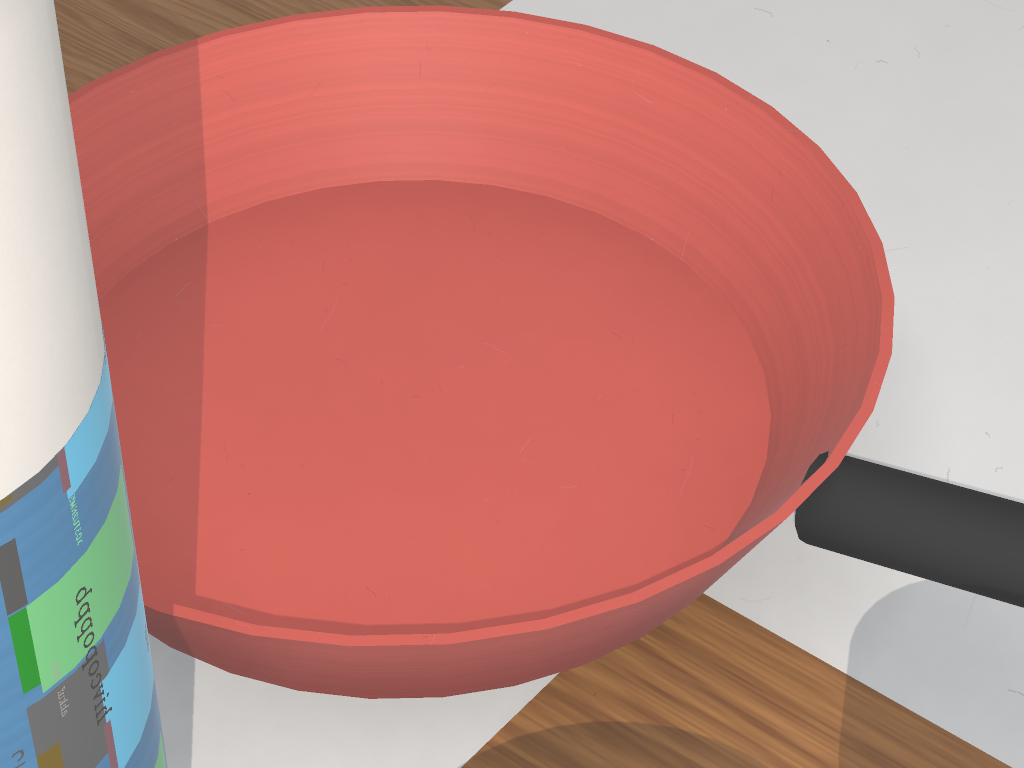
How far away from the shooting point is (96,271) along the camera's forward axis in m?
0.655

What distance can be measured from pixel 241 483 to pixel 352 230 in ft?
0.336

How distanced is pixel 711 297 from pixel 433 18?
11.3cm

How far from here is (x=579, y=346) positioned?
64.1 centimetres

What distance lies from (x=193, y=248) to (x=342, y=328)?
54 mm

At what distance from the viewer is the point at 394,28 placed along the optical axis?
68.5 centimetres

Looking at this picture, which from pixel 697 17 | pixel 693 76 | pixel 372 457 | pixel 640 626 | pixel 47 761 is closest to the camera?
pixel 47 761

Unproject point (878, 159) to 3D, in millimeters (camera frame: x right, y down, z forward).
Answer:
(106, -65, 709)

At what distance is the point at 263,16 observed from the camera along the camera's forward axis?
76.73 inches

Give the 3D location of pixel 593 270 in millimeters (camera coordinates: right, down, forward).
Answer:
(22, -31, 664)

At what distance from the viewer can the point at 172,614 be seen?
1.692 ft

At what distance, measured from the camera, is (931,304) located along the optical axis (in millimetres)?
661

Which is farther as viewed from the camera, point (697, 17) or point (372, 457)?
point (697, 17)

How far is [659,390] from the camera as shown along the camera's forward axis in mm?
628

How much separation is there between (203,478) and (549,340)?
0.330ft

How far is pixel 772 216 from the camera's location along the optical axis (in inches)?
25.37

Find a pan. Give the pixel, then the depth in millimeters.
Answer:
[481,347], 641 millimeters

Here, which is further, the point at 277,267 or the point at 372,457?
the point at 277,267
